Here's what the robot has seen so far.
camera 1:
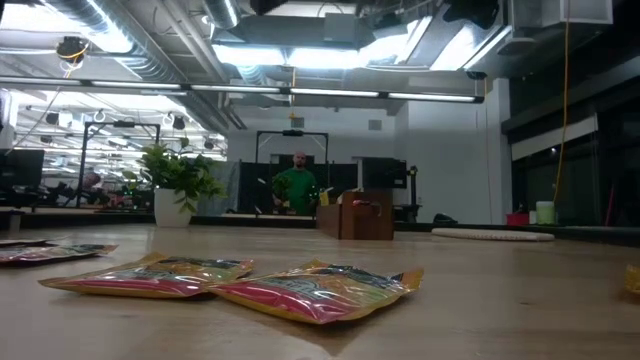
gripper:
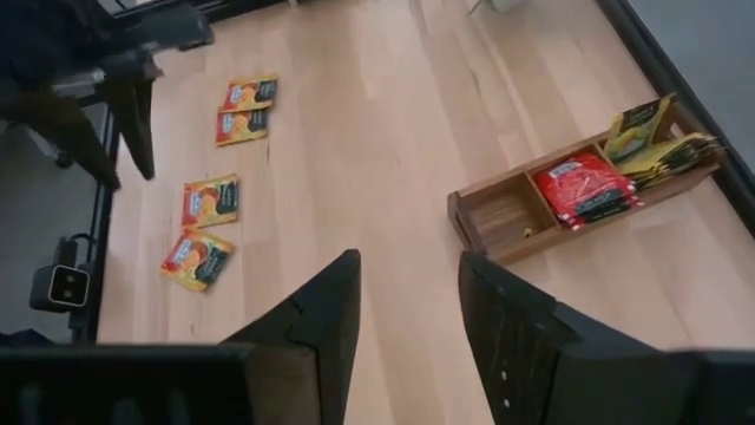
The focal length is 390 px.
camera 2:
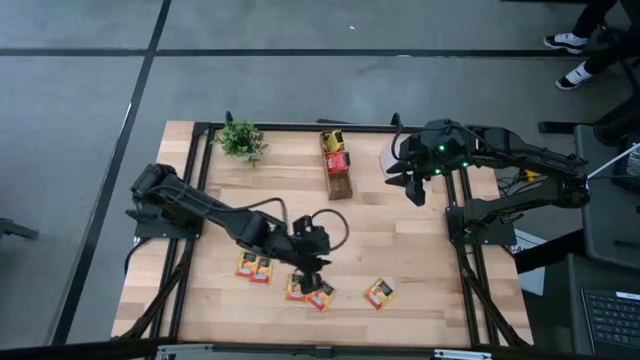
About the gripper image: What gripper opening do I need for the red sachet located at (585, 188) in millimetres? 66 mm
